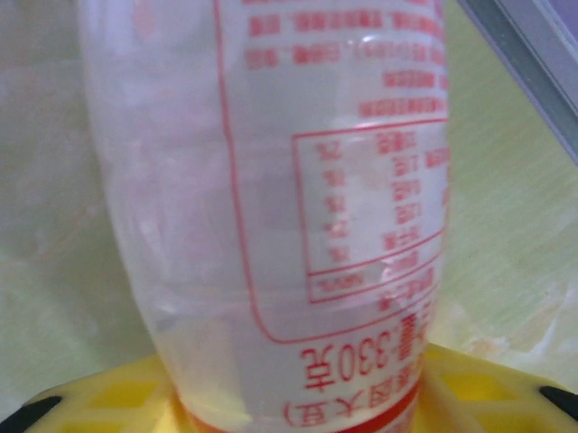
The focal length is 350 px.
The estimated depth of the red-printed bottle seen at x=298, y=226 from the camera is 0.06 metres.
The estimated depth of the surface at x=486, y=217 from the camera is 0.09 metres.
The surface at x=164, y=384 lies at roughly 0.07 metres from the camera.
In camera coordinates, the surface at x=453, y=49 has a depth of 0.09 metres.
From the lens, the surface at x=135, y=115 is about 0.06 metres away.
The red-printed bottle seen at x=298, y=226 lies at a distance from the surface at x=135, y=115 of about 0.04 metres.
